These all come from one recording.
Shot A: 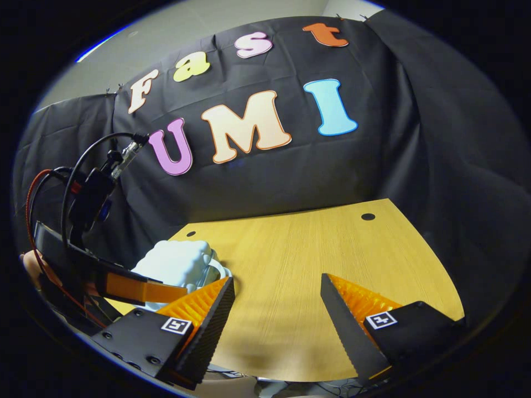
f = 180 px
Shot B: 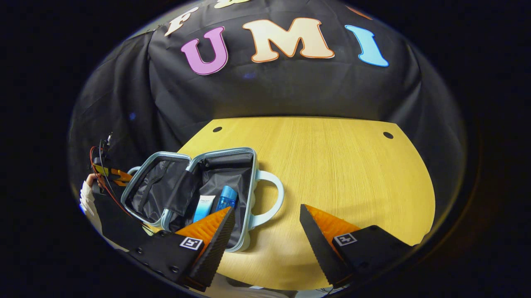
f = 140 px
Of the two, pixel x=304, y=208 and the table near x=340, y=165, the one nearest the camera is pixel x=304, y=208.
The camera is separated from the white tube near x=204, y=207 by 12.4 inches.
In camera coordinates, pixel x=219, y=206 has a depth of 12.0 inches.
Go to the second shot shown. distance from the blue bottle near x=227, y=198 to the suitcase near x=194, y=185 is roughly 4.9 inches
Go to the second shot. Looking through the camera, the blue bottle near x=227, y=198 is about 12.5 inches away.
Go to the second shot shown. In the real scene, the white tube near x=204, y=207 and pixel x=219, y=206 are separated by 2.1 inches, point to point.
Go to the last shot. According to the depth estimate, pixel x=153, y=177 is 14.5 inches from the camera.
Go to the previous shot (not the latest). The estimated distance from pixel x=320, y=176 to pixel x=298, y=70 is 22.6 inches.
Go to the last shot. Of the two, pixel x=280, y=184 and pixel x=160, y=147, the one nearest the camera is pixel x=280, y=184.
